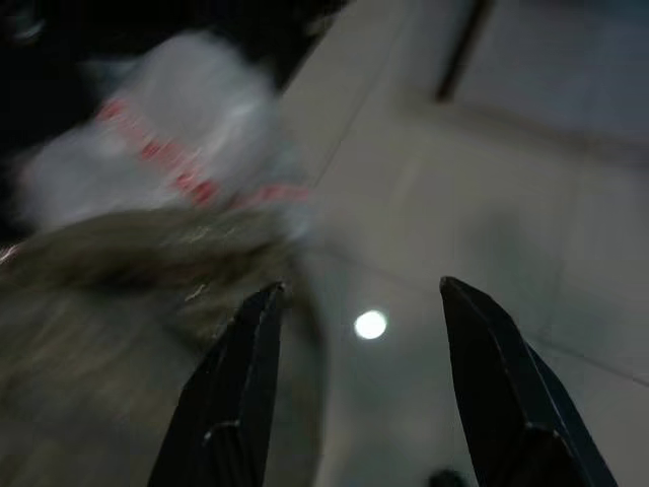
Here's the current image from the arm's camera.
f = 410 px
Q: Where along the depth axis is the surface at <552, 406>, counting from the camera?
A: 6.8 cm
Q: The surface at <462, 236> and the surface at <174, 153>: which one is nearer to the camera?
A: the surface at <174, 153>
Q: What distance separates the surface at <233, 409> from the camera?
A: 6.8 cm
Q: Need depth of the surface at <493, 336> from the camera.
A: 8.2 cm
Q: The surface at <428, 95> is how far from the camera?
A: 107.0 cm
Q: Could you check if the surface at <407, 192> is closer to the camera than 51 cm? Answer yes or no.
A: no
